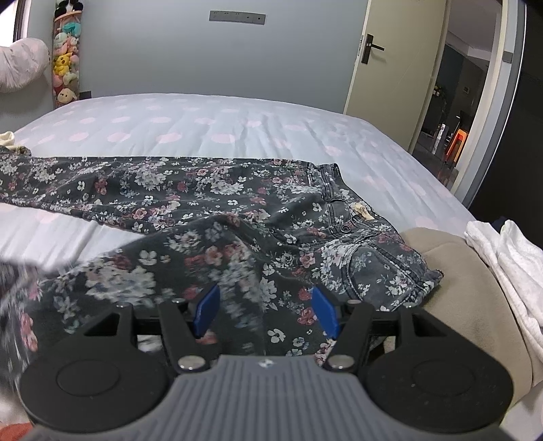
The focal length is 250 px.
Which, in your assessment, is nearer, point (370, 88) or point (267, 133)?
point (267, 133)

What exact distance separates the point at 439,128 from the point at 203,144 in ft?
11.48

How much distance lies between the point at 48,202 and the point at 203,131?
45.2cm

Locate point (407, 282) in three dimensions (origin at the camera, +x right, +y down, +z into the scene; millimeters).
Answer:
(133, 46, 216)

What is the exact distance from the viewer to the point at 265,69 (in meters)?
1.53

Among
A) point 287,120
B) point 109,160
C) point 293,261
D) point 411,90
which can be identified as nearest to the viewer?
point 293,261

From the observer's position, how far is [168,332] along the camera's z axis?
7.0cm

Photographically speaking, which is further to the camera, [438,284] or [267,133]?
[267,133]

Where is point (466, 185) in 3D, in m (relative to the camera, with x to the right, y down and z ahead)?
(1.361, -0.324, 1.341)

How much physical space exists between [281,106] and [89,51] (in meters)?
1.69

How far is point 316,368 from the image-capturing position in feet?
0.18

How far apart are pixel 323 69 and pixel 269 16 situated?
546 millimetres

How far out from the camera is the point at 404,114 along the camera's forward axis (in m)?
1.64

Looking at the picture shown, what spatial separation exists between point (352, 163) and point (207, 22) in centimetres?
158.1

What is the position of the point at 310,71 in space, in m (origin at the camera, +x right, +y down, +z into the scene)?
(0.306, -1.130, 1.534)

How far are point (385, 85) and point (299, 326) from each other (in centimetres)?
191.0

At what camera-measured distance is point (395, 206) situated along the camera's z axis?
1.670 ft

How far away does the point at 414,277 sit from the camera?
0.22m

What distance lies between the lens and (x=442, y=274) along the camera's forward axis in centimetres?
21.2

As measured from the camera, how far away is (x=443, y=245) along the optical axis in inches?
11.16

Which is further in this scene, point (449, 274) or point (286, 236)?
point (286, 236)

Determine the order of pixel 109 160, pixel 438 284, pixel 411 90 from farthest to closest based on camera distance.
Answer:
pixel 411 90, pixel 109 160, pixel 438 284

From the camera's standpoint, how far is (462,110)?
2.41 meters
